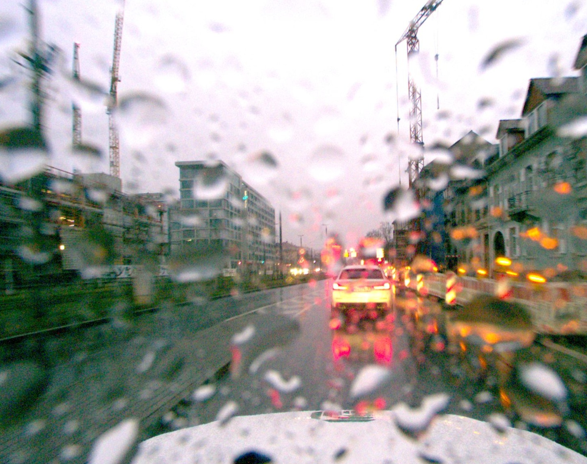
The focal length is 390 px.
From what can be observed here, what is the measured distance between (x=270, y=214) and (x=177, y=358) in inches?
1114

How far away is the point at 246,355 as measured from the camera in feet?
20.8

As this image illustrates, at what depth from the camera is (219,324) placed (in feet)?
29.6

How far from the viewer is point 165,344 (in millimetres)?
7044

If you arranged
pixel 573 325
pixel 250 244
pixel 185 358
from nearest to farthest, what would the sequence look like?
pixel 185 358
pixel 573 325
pixel 250 244

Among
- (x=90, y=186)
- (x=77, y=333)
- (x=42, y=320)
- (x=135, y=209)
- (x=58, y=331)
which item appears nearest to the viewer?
(x=58, y=331)

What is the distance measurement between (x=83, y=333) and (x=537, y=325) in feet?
34.1

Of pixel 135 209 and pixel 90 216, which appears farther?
pixel 90 216

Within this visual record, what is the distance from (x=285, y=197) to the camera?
112 ft

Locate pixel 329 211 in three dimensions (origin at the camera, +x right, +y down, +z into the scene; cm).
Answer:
(331, -170, 3411)

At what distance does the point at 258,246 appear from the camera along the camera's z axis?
37.6m

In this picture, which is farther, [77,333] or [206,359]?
[77,333]

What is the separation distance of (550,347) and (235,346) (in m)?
6.01

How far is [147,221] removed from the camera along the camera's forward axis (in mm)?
18022

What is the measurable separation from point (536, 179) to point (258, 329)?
21157 millimetres

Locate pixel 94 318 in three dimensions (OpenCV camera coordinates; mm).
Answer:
(-5175, 2282, 10832)

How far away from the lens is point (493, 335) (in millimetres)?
8003

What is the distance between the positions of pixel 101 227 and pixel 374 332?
73735mm

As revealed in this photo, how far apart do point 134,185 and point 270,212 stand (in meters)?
17.6

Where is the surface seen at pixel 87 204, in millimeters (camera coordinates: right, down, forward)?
(-36294, -4444, 75201)

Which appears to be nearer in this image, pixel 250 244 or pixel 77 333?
pixel 77 333

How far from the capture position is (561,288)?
7.04 meters

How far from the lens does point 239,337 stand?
24.0 feet
